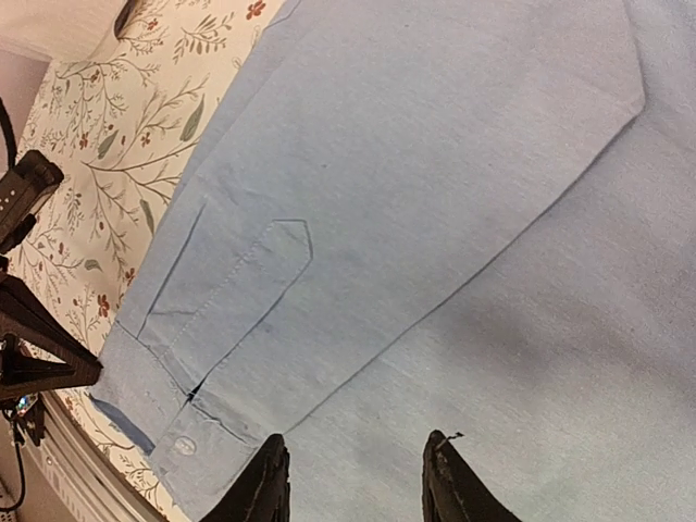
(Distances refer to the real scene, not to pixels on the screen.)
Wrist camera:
Straight-line distance, point (568, 152) to point (233, 124): eighteen centimetres.
As the crow flies, point (54, 252) to point (303, 30) is thirty-one centimetres.
Comparing point (54, 252) and point (464, 282), the smaller distance from the camera belongs to point (464, 282).
The distance between the lens and point (233, 124) is twenty-one centimetres.
The camera sees point (617, 285) at a depth of thirteen centimetres.
From the camera's viewpoint, the farther of point (101, 65) and point (568, 152) is point (101, 65).
